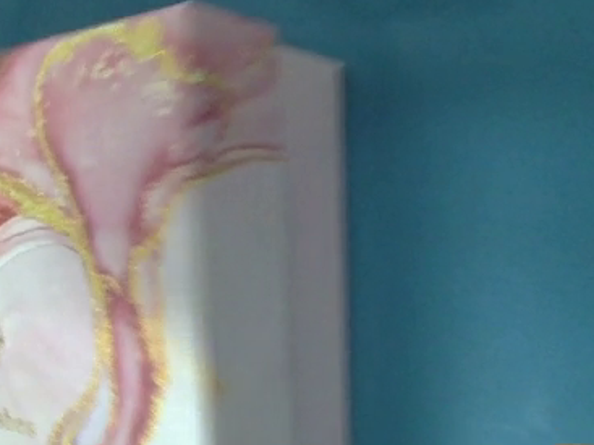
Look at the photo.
<question>Of point (209, 217) and point (426, 228), which has the smaller depth? Use a full sentence.</question>
<answer>In the comparison between point (209, 217) and point (426, 228), the closer to the camera is point (209, 217).</answer>
<question>i need the depth for point (500, 34)
Measure in inches. Use a full sentence.</question>
<answer>The distance between the lens and point (500, 34) is 6.2 inches.</answer>
<question>Need depth of point (36, 408) from the camera. Measure in inches. Use a full sentence.</question>
<answer>From the lens, point (36, 408) is about 5.6 inches away.</answer>
<question>please estimate depth for point (562, 371)
Measure in inches. Use a full sentence.</question>
<answer>The distance from the camera to point (562, 371) is 6.2 inches.</answer>
<question>If I'm looking through this camera, how far away is point (554, 156)? Measure in inches. Use a full sentence.</question>
<answer>Point (554, 156) has a depth from the camera of 6.1 inches.</answer>
<question>Is point (521, 135) at less than 4.6 inches from the camera?</question>
<answer>no</answer>
<question>Not the pixel distance, the real one: how far is point (500, 34) from point (521, 135)? Measure in inches. Use a full sentence.</question>
<answer>The segment joining point (500, 34) and point (521, 135) has a length of 0.9 inches.</answer>
